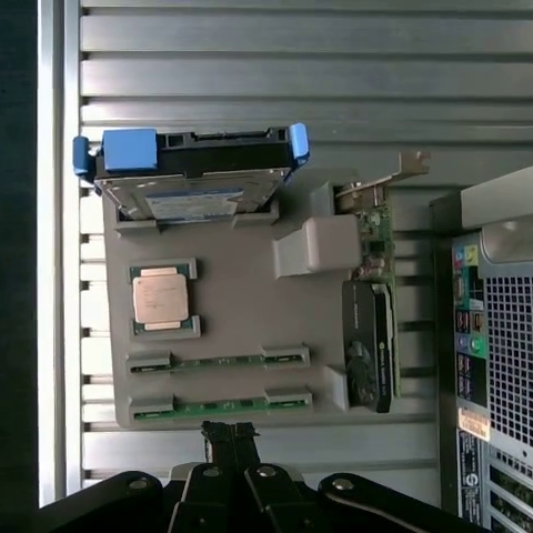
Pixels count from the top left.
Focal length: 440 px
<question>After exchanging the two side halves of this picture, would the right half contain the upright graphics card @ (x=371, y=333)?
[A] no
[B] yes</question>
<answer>A</answer>
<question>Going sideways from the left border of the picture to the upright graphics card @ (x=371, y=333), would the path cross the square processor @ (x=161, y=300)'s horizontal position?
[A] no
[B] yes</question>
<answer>B</answer>
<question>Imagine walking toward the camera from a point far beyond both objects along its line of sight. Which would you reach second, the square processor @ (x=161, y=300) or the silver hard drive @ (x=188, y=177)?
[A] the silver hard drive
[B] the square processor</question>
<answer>A</answer>
